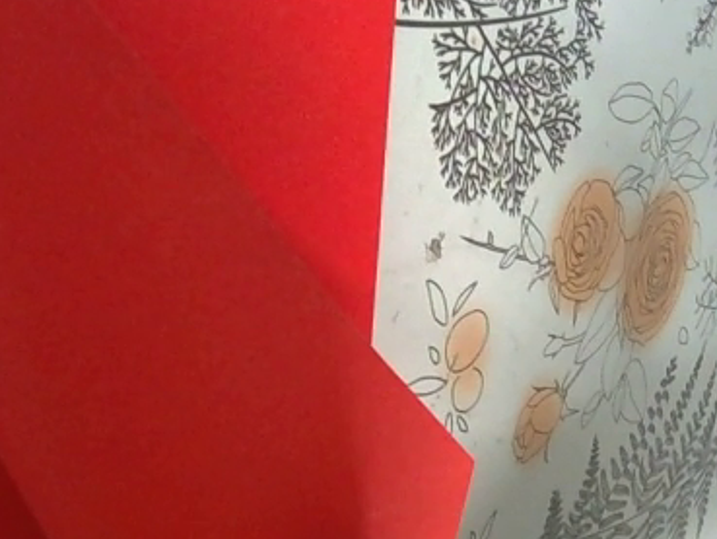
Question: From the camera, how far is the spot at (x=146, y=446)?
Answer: About 8.3 centimeters.

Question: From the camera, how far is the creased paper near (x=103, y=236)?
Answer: About 7.5 centimeters.

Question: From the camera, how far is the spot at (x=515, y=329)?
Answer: About 15.0 centimeters.

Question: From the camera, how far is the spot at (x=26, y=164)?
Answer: About 6.9 centimeters.

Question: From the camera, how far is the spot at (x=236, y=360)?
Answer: About 8.7 centimeters.

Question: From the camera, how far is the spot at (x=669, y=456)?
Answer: About 23.4 centimeters.

